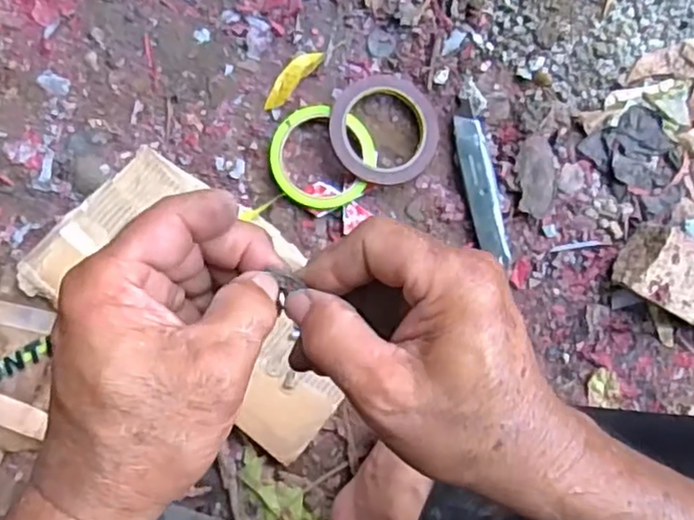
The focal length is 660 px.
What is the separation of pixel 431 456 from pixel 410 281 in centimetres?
6.3

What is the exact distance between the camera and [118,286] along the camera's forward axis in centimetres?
22.3

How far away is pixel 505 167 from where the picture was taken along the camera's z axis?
0.660m

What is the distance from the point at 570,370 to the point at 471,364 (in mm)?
500

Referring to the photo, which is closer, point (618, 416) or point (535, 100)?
point (618, 416)

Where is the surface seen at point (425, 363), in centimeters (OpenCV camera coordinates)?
(2.8, 3.6, 23.3)

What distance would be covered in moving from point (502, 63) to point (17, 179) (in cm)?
47.5

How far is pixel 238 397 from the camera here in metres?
0.223

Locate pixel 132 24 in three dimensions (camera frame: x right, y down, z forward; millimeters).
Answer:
(-199, -219, 616)

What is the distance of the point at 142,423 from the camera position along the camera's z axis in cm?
21.2

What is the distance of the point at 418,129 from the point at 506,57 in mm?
115

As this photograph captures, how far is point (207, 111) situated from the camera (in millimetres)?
630

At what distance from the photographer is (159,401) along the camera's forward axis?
0.698 ft

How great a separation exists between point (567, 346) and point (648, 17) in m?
0.348

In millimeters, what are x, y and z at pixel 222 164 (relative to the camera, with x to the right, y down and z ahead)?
(-119, -92, 635)

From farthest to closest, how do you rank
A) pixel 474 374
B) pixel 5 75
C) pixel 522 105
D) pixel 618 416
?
1. pixel 522 105
2. pixel 5 75
3. pixel 618 416
4. pixel 474 374

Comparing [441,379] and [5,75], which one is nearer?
[441,379]

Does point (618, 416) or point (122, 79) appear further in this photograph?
point (122, 79)

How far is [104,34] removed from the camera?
24.16 inches

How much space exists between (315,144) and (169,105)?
14.2 cm

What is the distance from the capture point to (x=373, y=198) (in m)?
0.655

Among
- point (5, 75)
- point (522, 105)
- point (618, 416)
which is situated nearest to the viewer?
point (618, 416)

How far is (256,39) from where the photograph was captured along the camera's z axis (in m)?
0.624
